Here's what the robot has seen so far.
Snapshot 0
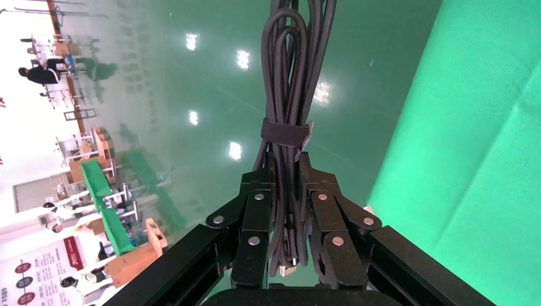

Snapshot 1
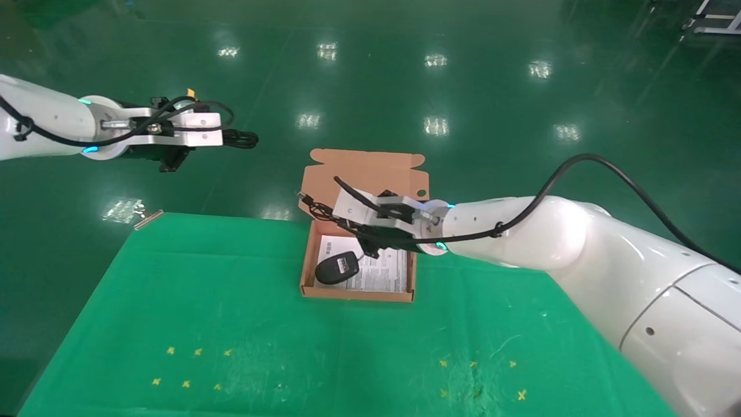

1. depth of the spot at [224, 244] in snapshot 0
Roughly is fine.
That's 11 centimeters.
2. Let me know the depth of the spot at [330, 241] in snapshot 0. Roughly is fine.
Maybe 9 centimeters.
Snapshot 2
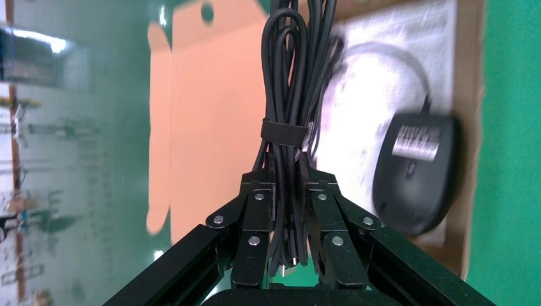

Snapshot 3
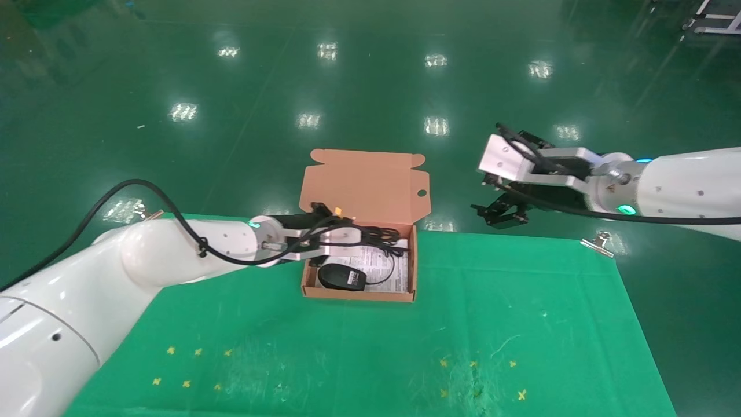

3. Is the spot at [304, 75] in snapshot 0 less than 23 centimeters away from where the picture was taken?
Yep.
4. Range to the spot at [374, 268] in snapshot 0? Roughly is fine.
Estimated at 10 centimeters.
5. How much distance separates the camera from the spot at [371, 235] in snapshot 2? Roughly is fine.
About 10 centimeters.
